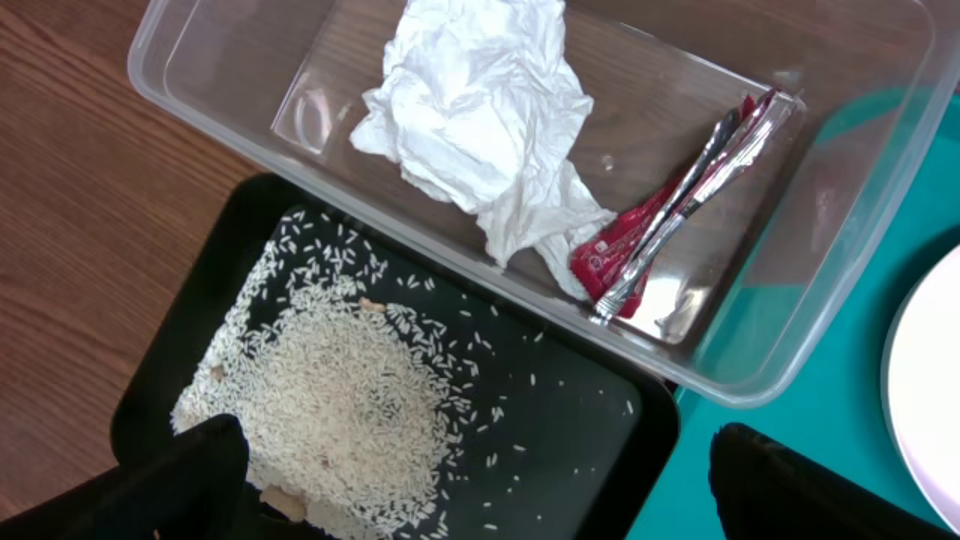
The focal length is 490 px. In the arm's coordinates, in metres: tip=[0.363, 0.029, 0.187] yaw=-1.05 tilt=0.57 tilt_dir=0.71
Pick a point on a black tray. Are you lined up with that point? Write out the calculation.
Black tray: pixel (567, 420)
Where the gripper would land: (518, 362)
Offset right in the image ~ 0.029 m
Offset up in the image ~ -0.033 m
Image right, in the arm's axes = (cos(yaw), sin(yaw)) = (cos(-1.05), sin(-1.05)) = (0.498, -0.867)
Image up, in the arm's axes = (-sin(yaw), cos(yaw)) = (0.867, 0.498)
Move = offset right * image right + offset up * image up = 0.029 * (0.498, -0.867) + (-0.033) * (0.867, 0.498) = (-0.014, -0.042) m
Goal = tip + move = (0.363, 0.029) + (-0.014, -0.042) = (0.349, -0.013) m
Length of the move = sqrt((-0.014)**2 + (-0.042)**2) = 0.044 m
Lined up (within 0.02 m)? 0.044 >= 0.02, so no
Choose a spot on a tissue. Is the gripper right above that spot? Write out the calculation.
Tissue: pixel (477, 105)
Where the gripper would land: (518, 362)
Offset right in the image ~ -0.021 m
Offset up in the image ~ 0.141 m
Image right, in the arm's axes = (cos(yaw), sin(yaw)) = (cos(-1.05), sin(-1.05)) = (0.498, -0.867)
Image up, in the arm's axes = (-sin(yaw), cos(yaw)) = (0.867, 0.498)
Move = offset right * image right + offset up * image up = -0.021 * (0.498, -0.867) + 0.141 * (0.867, 0.498) = (0.112, 0.088) m
Goal = tip + move = (0.363, 0.029) + (0.112, 0.088) = (0.475, 0.117) m
Length of the move = sqrt(0.112**2 + 0.088**2) = 0.142 m
Lined up (within 0.02 m)? 0.142 >= 0.02, so no
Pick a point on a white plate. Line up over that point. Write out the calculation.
White plate: pixel (921, 366)
Where the gripper would land: (518, 362)
Offset right in the image ~ 0.206 m
Offset up in the image ~ 0.003 m
Image right, in the arm's axes = (cos(yaw), sin(yaw)) = (cos(-1.05), sin(-1.05)) = (0.498, -0.867)
Image up, in the arm's axes = (-sin(yaw), cos(yaw)) = (0.867, 0.498)
Move = offset right * image right + offset up * image up = 0.206 * (0.498, -0.867) + 0.003 * (0.867, 0.498) = (0.105, -0.177) m
Goal = tip + move = (0.363, 0.029) + (0.105, -0.177) = (0.468, -0.148) m
Length of the move = sqrt(0.105**2 + (-0.177)**2) = 0.206 m
Lined up before the move (within 0.02 m)? 0.206 >= 0.02, so no
